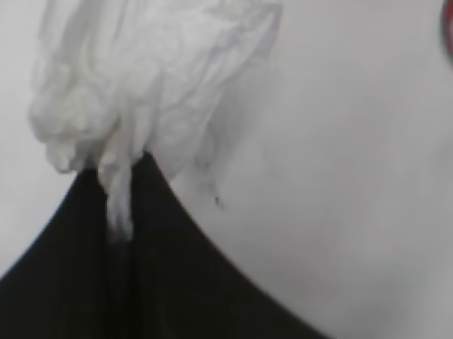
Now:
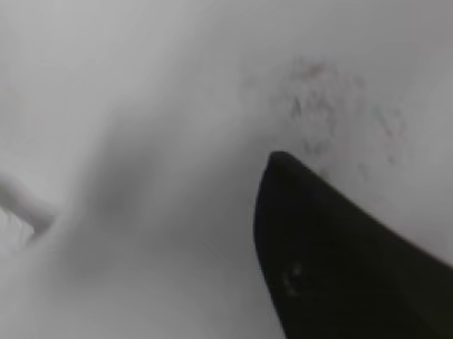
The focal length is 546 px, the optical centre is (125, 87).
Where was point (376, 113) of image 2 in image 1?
[250, 131]
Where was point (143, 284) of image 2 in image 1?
hidden
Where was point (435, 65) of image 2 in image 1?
[295, 89]
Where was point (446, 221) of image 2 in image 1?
[316, 224]
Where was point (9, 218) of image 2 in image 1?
out of view
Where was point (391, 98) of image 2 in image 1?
[261, 118]
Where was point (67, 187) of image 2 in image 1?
out of view
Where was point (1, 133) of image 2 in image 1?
out of view
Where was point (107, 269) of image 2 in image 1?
hidden
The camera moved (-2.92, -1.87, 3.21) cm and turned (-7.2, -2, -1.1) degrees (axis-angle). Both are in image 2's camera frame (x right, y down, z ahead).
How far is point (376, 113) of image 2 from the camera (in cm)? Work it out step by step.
In image 1: (250, 131)
Lens distortion: small
Without the rotation = (250, 131) rotated by (7.2, 2, 1.1) degrees = (270, 65)
Parallax in x = 270 − 376 = -106 px
Pixels from centre = 270 − 125 = 145 px
Depth = (focal length × move right − pixels from centre × move ahead) / parallax = (546 × (-2.92) − 145 × 3.21) / (-106) = (-1594.32 − 465.45) / (-106) = -2059.77 / (-106) = 19.4 cm
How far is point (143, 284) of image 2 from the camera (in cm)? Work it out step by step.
In image 1: hidden, so can't triangulate
Depth by eye ≈ 21.4 cm
